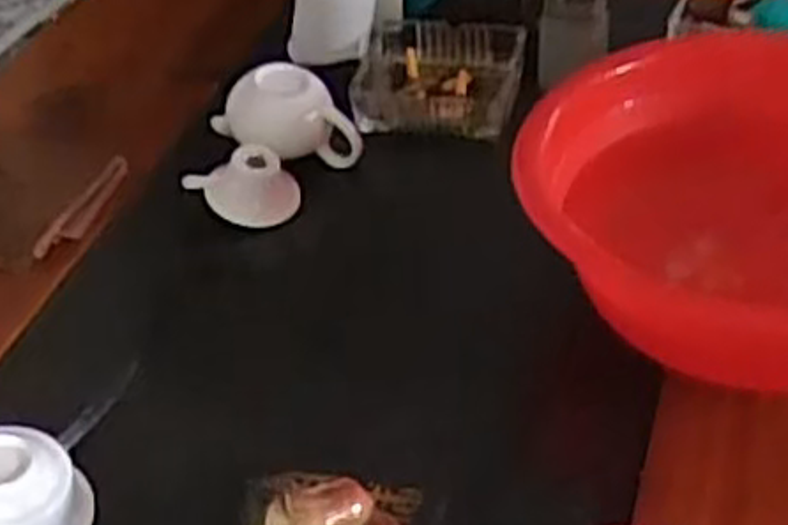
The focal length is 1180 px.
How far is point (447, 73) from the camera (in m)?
0.91
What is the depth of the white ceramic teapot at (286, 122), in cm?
86.9
